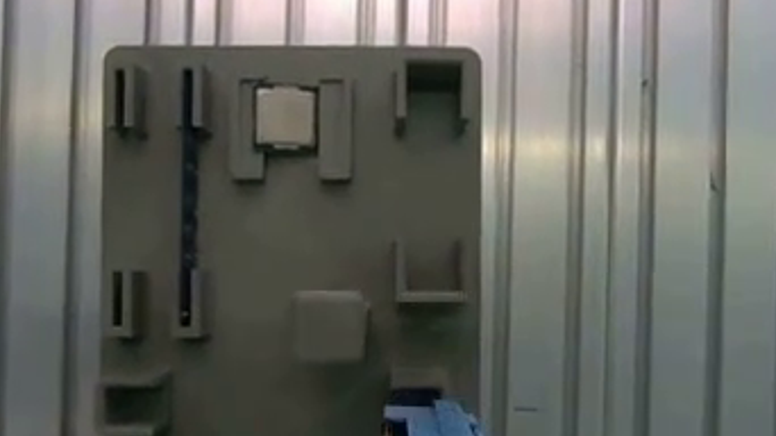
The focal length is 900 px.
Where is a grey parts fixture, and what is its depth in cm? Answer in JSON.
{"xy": [291, 239], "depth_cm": 49.1}
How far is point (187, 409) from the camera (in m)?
0.49
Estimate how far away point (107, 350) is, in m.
0.49
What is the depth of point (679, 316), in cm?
50.3
